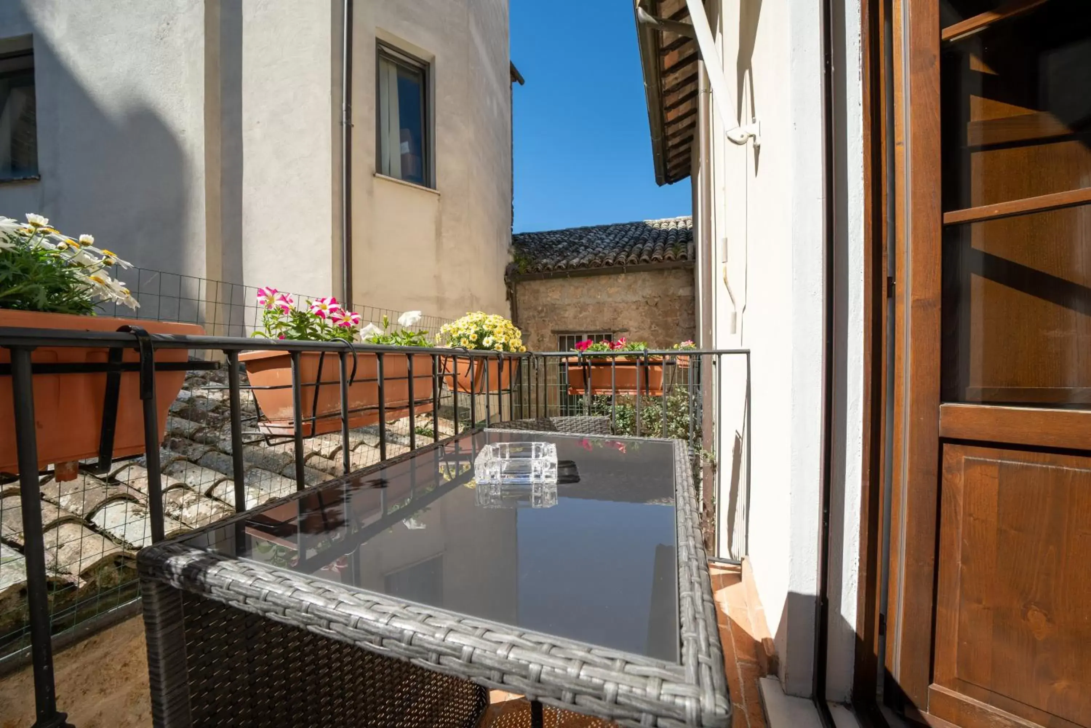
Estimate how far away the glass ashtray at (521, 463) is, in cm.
113.7
